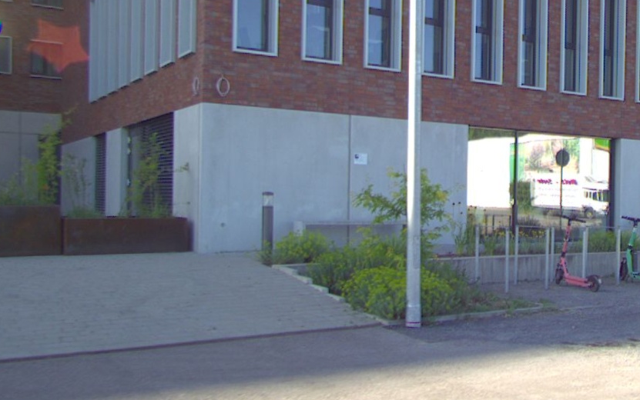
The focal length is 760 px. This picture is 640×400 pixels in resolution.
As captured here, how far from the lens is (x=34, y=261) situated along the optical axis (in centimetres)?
1241

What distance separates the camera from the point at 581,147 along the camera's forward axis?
20296mm

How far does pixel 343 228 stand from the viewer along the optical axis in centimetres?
1529

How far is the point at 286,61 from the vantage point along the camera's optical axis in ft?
48.3

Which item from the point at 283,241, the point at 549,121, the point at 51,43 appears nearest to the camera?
the point at 283,241

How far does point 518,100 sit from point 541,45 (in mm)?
1570

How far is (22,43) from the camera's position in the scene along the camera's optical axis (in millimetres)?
35699

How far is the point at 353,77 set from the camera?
15.3m

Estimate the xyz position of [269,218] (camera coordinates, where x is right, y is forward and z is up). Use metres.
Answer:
(-0.88, 14.67, -0.34)

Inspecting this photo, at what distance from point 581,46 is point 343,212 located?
7686 mm

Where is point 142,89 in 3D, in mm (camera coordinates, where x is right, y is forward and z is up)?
(-3937, 18262, 2408)

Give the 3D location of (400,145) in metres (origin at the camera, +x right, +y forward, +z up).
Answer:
(1.71, 15.86, 1.10)

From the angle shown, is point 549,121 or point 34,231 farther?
point 549,121

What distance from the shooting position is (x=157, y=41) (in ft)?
55.6

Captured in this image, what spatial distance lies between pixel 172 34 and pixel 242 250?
450cm

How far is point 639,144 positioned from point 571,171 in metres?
2.21

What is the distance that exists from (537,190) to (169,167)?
35.7ft

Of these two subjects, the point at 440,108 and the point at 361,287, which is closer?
the point at 361,287

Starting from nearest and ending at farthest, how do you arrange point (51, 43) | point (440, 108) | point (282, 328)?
point (282, 328) → point (440, 108) → point (51, 43)

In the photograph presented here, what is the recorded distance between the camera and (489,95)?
1679 cm

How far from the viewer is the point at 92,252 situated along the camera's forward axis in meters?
13.7

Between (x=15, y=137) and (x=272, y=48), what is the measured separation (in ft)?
79.1

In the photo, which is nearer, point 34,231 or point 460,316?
point 460,316
